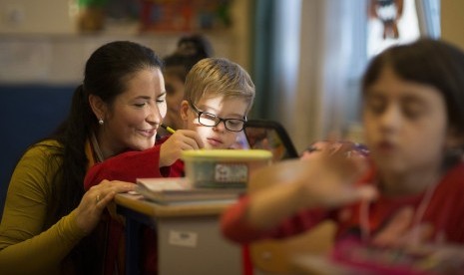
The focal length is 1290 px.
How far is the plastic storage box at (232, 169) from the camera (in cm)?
226.4
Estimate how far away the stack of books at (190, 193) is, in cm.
225.9
